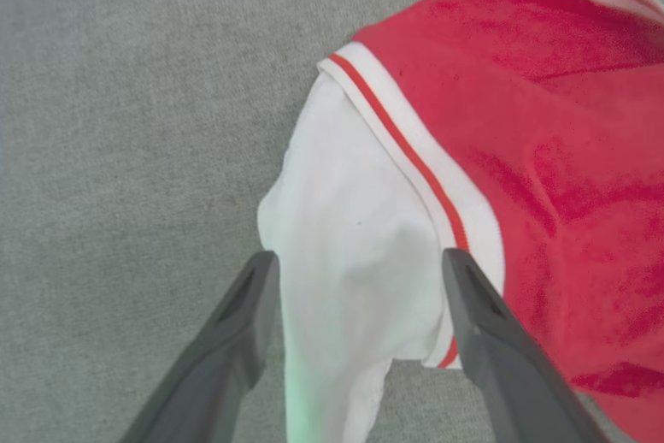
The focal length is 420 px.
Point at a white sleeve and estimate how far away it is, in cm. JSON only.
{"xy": [344, 218], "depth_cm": 13.5}
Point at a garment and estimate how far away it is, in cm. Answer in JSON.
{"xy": [655, 156], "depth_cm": 13.3}
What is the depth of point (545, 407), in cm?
6.3
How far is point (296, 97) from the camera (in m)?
0.175
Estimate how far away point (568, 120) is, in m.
0.138
